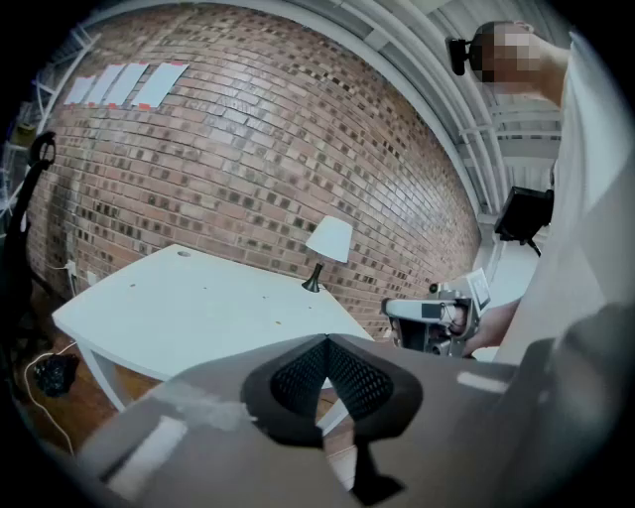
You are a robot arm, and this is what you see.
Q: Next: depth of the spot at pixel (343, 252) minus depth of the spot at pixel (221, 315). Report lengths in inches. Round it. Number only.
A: 14
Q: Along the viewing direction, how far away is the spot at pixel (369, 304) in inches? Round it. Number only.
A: 45
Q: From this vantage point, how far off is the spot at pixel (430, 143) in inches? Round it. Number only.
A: 38
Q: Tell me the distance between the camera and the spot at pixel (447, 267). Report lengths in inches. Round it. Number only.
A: 62
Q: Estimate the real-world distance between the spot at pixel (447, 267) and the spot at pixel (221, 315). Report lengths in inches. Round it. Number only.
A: 89
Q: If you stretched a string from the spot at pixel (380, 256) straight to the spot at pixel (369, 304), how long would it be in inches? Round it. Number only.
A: 15
